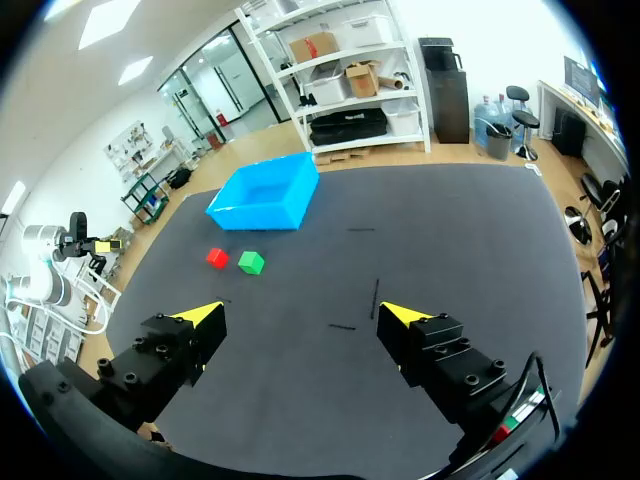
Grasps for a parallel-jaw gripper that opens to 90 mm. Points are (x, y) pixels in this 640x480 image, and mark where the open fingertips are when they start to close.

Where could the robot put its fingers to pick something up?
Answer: [[244, 279], [263, 251]]

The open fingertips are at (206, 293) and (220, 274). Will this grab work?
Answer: No

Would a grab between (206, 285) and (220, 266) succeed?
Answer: No

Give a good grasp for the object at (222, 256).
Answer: [[214, 270], [227, 251]]

